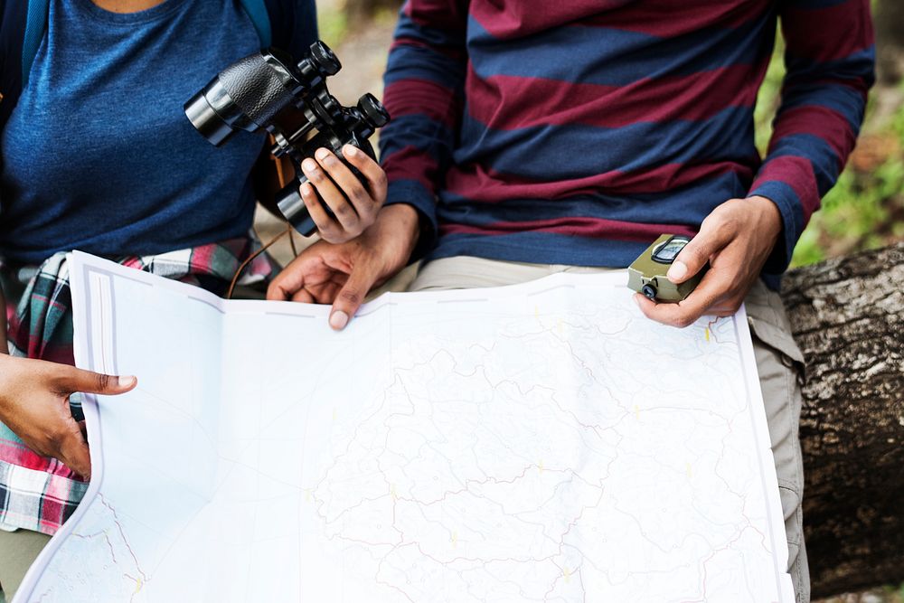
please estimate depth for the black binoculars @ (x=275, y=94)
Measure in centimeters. approx. 107.4 cm
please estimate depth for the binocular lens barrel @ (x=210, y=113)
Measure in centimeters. approx. 108.2 cm
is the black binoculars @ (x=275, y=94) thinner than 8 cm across no
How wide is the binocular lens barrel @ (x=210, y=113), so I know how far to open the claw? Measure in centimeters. approx. 5.4 cm
